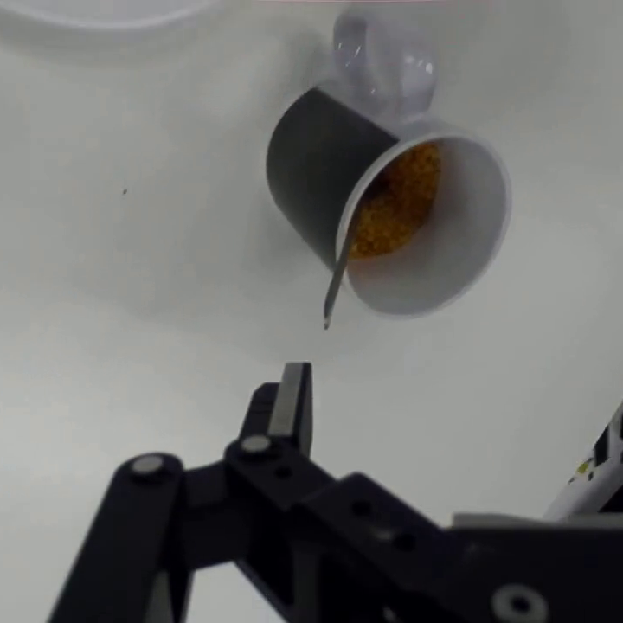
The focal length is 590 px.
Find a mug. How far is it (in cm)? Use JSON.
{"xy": [360, 119], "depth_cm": 25.4}
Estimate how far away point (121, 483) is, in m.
0.104
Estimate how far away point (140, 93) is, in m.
0.274
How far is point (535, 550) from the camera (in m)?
0.083
